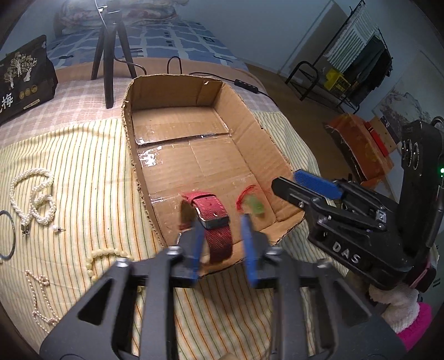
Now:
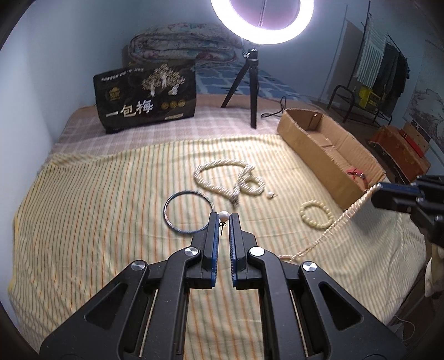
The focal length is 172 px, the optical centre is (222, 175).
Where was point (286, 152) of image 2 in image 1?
[117, 150]
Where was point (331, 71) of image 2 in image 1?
[299, 45]
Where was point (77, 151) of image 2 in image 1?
out of view
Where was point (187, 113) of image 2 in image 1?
[43, 97]
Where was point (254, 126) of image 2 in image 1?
[110, 105]
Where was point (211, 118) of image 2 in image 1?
[64, 99]
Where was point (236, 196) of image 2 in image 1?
[26, 224]
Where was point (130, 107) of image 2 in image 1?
out of view
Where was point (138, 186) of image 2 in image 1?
out of view
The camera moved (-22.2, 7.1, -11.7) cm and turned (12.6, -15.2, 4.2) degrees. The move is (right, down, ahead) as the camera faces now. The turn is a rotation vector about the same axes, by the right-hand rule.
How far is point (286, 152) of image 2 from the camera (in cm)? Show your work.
Same point in image 1: (117, 150)
Lens distortion: too large to triangulate
Depth ≈ 35.0 cm
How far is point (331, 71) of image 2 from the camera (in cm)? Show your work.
Same point in image 1: (299, 45)
Lens distortion: too large to triangulate
Depth ≈ 154.4 cm
